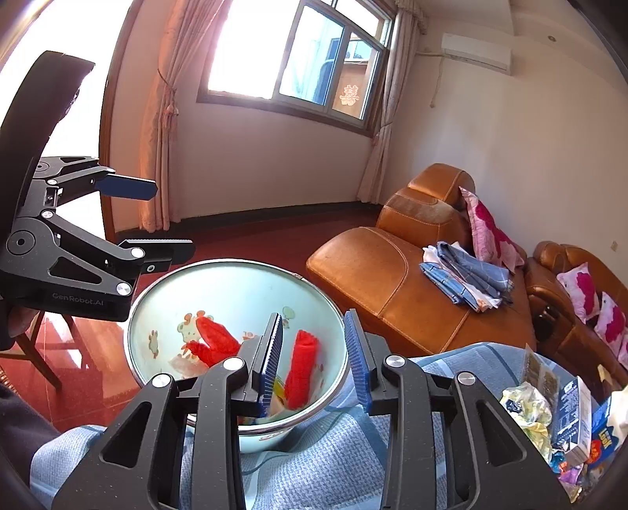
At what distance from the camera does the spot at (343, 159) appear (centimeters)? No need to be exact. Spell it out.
two hundred fourteen centimetres
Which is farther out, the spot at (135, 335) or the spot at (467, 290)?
the spot at (467, 290)
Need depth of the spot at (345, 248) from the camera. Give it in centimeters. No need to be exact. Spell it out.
ninety-four centimetres
